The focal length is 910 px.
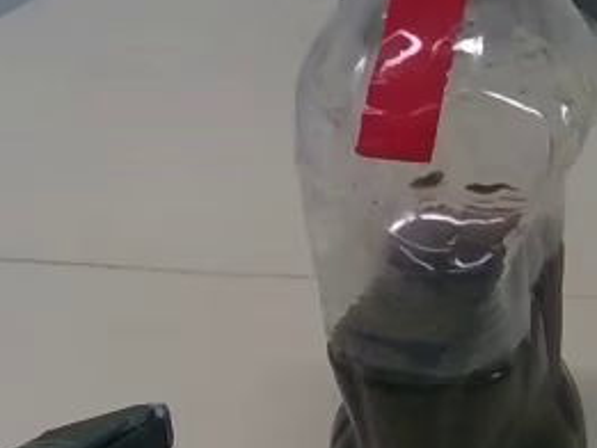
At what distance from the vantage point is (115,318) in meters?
0.31

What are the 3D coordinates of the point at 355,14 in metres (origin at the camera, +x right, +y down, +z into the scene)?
(0.010, -0.035, 0.159)

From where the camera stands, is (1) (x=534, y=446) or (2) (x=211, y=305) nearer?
(1) (x=534, y=446)

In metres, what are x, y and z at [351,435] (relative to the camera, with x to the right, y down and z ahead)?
(0.011, 0.045, 0.190)

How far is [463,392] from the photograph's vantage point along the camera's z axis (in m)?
0.16

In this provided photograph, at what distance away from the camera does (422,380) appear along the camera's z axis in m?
0.16

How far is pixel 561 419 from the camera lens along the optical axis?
0.18 meters

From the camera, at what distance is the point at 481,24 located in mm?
150

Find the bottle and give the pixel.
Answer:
(451, 234)

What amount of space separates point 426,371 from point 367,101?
1.94 inches

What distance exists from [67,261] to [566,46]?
237mm

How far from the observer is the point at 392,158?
6.02 inches

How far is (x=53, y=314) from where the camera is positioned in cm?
31.8

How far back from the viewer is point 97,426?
93 mm

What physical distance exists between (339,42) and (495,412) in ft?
0.24
